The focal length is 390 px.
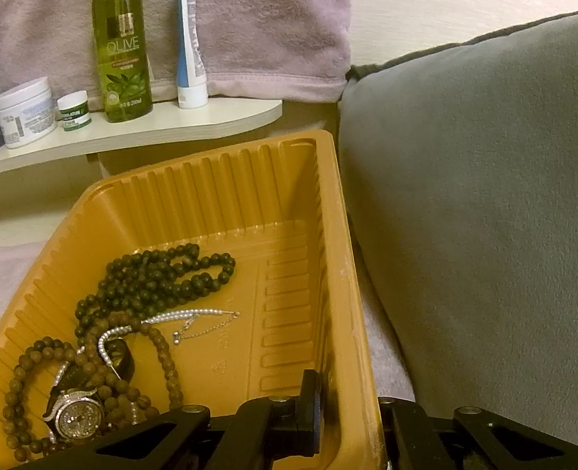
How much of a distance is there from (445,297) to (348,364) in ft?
0.322

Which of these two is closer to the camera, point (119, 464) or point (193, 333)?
point (119, 464)

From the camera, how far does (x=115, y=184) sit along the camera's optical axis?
0.306 meters

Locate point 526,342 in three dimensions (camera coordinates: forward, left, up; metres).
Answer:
(0.145, -0.103, -0.045)

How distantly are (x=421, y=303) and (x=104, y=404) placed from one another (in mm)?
178

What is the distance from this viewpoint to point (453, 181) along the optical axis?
187mm

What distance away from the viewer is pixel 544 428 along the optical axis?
5.21 inches

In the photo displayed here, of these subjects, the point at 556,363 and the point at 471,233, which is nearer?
the point at 556,363

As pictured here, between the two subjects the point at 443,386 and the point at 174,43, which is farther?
the point at 174,43

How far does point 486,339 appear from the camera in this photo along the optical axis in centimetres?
16.3

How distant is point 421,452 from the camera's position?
0.065 m

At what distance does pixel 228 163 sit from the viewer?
297 mm

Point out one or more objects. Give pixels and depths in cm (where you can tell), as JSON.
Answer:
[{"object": "sparkly watch", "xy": [79, 415], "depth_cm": 16.7}, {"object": "grey cushion", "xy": [567, 238], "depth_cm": 13.2}, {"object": "green olive bottle", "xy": [121, 42], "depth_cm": 29.4}, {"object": "orange tray", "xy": [203, 164], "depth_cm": 29.8}, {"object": "pearl chain", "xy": [182, 315]}]

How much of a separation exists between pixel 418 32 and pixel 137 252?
0.350 m

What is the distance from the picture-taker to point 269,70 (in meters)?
0.351

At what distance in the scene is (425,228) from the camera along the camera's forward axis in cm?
20.2

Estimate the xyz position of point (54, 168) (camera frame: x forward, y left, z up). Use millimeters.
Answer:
(411, 281, 87)

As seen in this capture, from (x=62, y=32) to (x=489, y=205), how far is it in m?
0.403
